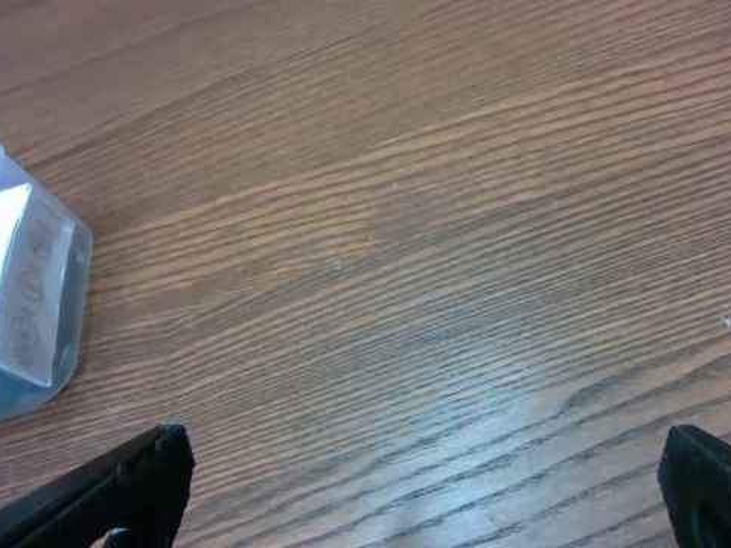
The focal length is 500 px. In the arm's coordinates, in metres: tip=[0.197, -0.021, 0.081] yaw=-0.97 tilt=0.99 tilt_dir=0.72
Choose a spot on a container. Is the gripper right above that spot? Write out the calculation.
Container: at (12, 238)
Spot straight below the gripper: (467, 507)
Error right in the image ≈ -0.205 m
Error up in the image ≈ 0.113 m
Image right, in the arm's axes = (cos(yaw), sin(yaw)) = (cos(-0.97), sin(-0.97)) = (0.565, -0.825)
Image up, in the arm's axes = (-sin(yaw), cos(yaw)) = (0.825, 0.565)
Move = error right × image right + error up × image up = -0.205 × (0.565, -0.825) + 0.113 × (0.825, 0.565) = (-0.023, 0.233) m
Target = tip + move = (0.197, -0.021) + (-0.023, 0.233) = (0.174, 0.212) m
Distance to move = √((-0.023)² + 0.233²) = 0.234 m
Lined up (within 0.02 m)? 0.234 ≥ 0.02, so no
